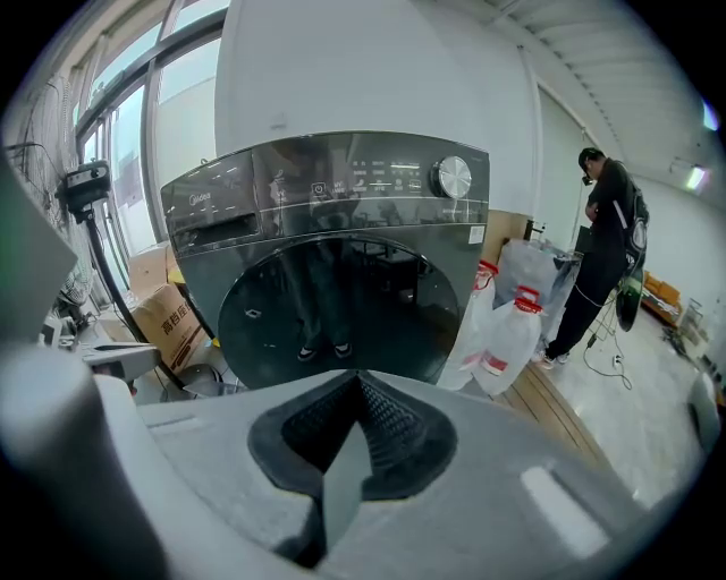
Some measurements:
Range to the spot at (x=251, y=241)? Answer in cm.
22.2cm.
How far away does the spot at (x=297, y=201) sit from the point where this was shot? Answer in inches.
Close to 8.1in.
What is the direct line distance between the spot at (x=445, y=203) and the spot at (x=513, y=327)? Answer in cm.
About 64.4cm, straight-line.
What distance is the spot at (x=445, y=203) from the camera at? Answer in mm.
Approximately 238mm.
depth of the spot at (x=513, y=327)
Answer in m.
0.544m or so.
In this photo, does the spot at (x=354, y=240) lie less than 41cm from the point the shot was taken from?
Yes.
